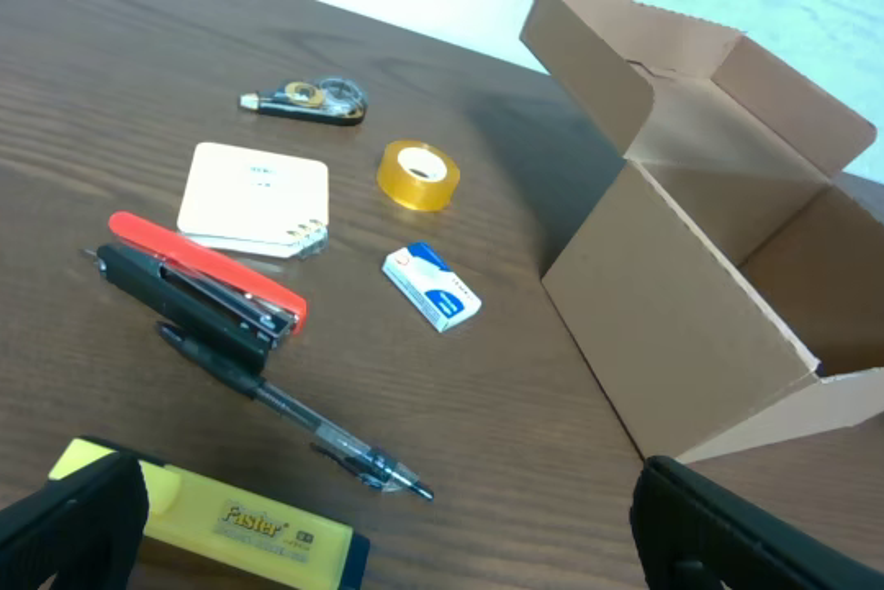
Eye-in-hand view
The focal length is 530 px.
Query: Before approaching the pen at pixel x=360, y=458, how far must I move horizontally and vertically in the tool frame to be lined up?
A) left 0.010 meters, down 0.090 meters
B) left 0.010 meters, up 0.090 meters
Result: A
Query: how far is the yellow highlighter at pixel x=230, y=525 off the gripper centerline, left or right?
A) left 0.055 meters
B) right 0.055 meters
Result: A
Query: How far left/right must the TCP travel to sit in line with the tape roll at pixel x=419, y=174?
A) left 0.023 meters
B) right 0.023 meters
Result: B
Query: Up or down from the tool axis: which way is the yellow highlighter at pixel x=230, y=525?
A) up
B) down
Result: B
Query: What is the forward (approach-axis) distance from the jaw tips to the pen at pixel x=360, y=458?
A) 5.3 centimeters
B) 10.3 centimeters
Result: B
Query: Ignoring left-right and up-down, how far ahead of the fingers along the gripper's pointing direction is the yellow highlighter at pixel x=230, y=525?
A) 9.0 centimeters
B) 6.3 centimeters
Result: B
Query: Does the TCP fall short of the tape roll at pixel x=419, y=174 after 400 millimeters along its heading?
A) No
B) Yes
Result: A
